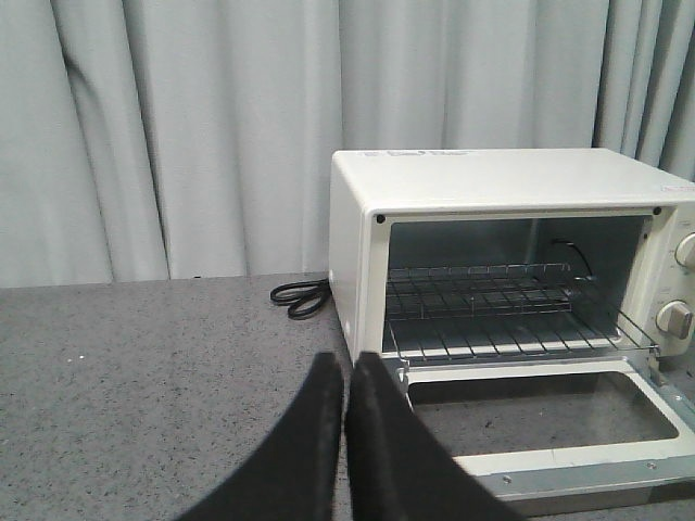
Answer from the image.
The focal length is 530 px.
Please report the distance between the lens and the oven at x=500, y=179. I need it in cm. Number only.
54.0
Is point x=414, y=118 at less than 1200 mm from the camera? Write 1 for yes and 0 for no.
1
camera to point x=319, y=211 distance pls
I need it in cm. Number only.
74.2
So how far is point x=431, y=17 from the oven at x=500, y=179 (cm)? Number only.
27.3
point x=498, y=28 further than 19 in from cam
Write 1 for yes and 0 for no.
1
